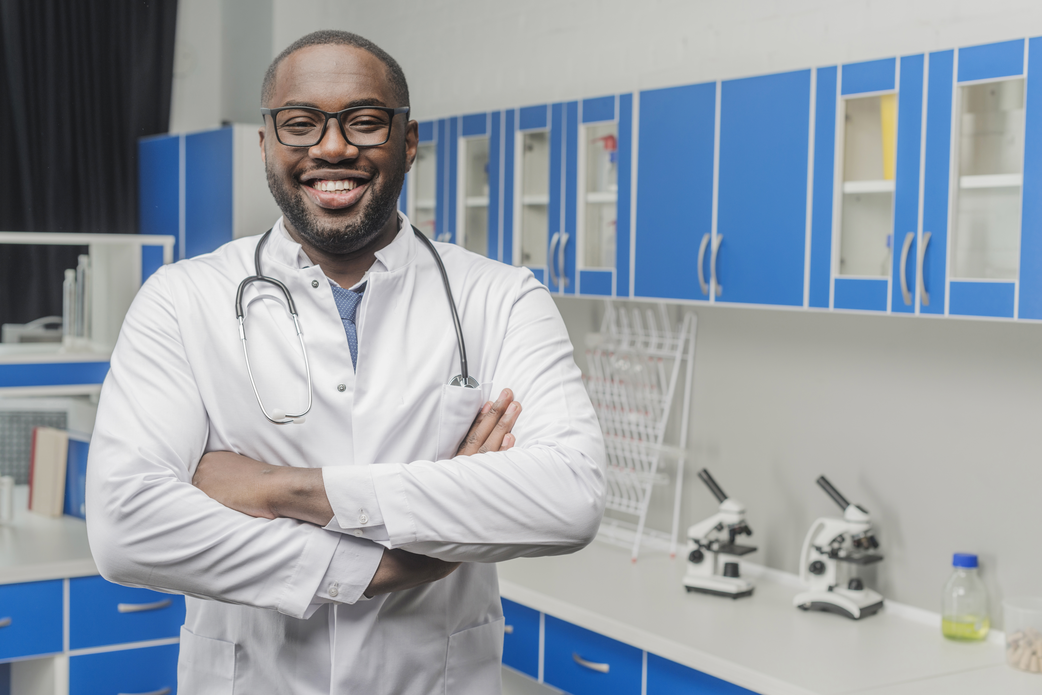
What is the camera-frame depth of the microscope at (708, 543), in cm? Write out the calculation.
Edges: (705, 468), (692, 591)
Real size across the line of sight ≈ 30.0 cm
Size in pixels = √((705 − 692)² + (591 − 468)²) = 124 px
Focal length ≈ 1450 px
Depth = focal length × real size / size in pixels = 1450 × 30.0 / 124 = 350.8 cm
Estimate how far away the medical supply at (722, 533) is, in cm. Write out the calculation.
Edges: (706, 469), (696, 591)
Real size across the line of sight ≈ 29.8 cm
Size in pixels = √((706 − 696)² + (591 − 469)²) = 122 px
Depth = focal length × real size / size in pixels = 1450 × 29.8 / 122 = 354.2 cm
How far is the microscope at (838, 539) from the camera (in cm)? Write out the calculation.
Edges: (822, 475), (798, 608)
Real size across the line of sight ≈ 31.3 cm
Size in pixels = √((822 − 798)² + (608 − 475)²) = 135 px
Depth = focal length × real size / size in pixels = 1450 × 31.3 / 135 = 336.2 cm
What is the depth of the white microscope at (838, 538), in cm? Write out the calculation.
Edges: (824, 477), (799, 608)
Real size across the line of sight ≈ 31.1 cm
Size in pixels = √((824 − 799)² + (608 − 477)²) = 133 px
Depth = focal length × real size / size in pixels = 1450 × 31.1 / 133 = 339.1 cm
